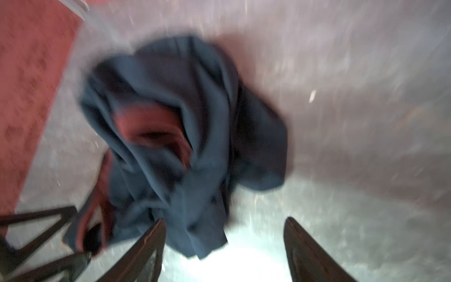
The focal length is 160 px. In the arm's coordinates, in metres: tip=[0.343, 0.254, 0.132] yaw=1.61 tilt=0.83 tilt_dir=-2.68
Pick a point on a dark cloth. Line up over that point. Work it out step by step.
Dark cloth: at (195, 137)
Going straight down, the gripper lands at: (259, 204)
Offset right in the image ≈ -0.040 m
Offset up in the image ≈ 0.065 m
Image right, in the arm's axes = (cos(yaw), sin(yaw)) = (cos(1.61), sin(1.61)) = (-0.039, 0.999)
Image up, in the arm's axes = (-sin(yaw), cos(yaw)) = (-0.999, -0.039)
Move = offset right · image right + offset up · image up = -0.040 · (-0.039, 0.999) + 0.065 · (-0.999, -0.039) = (-0.063, -0.042) m
New position = tip + move = (0.343, 0.254) + (-0.063, -0.042) = (0.280, 0.212) m
Length of the move = √((-0.063)² + (-0.042)²) = 0.076 m
Already lined up (within 0.02 m)? 0.076 ≥ 0.02, so no
